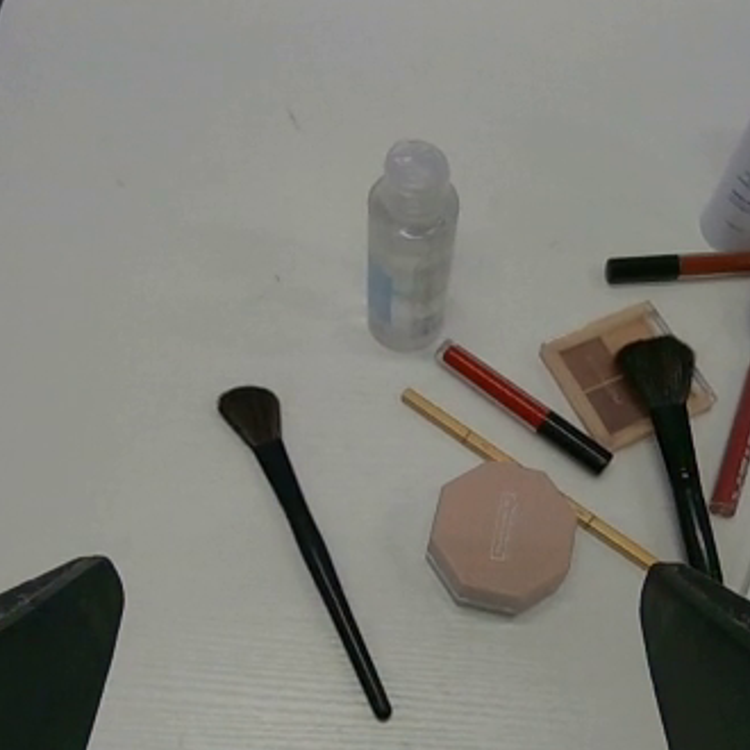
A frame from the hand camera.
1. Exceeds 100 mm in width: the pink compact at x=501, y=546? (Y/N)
N
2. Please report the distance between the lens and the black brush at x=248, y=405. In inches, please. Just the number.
17.0
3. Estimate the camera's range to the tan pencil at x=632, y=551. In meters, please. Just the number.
0.417
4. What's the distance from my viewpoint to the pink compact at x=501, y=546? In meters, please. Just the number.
0.389
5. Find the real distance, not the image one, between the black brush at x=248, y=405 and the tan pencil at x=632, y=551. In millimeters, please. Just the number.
196
